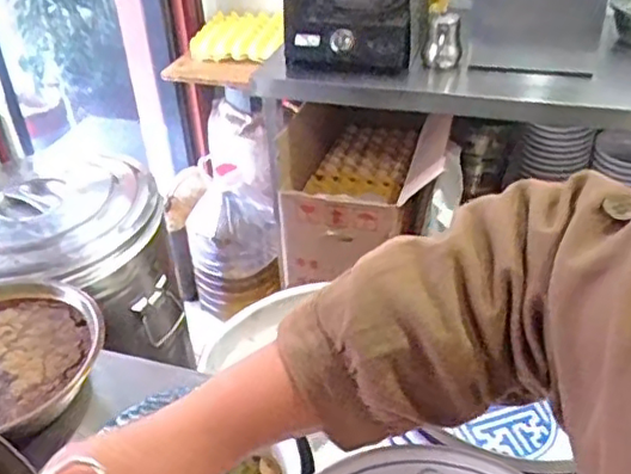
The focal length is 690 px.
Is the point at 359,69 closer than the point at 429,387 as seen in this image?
No

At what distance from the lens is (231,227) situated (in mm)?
1904

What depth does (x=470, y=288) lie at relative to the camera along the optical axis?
14.52 inches

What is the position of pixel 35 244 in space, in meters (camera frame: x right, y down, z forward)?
(-0.434, 0.011, 1.060)

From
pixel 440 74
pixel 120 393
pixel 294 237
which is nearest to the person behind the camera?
pixel 120 393

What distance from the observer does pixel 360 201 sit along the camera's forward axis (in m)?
1.73

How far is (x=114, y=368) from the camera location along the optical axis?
0.82 m

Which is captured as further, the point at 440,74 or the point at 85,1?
the point at 85,1

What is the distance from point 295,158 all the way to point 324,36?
47.7 centimetres

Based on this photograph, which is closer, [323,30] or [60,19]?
[323,30]

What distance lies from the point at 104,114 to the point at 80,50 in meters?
0.25

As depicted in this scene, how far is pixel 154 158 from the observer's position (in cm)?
245.6

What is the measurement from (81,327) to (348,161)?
1371 millimetres

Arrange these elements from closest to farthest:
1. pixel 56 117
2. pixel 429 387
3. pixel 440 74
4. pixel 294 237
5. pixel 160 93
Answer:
pixel 429 387, pixel 440 74, pixel 294 237, pixel 160 93, pixel 56 117

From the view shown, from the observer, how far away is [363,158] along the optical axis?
210.2cm

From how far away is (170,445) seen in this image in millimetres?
350

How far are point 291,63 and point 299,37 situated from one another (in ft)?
0.21

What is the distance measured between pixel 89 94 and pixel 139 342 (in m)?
1.55

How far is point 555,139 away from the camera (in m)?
2.07

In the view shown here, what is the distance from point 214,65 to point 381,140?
55.3cm

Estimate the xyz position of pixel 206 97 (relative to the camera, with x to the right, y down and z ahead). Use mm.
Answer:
(-326, -416, 2051)

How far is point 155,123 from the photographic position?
7.497 feet

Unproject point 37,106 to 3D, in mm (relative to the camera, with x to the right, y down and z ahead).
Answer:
(-1005, -471, 2476)
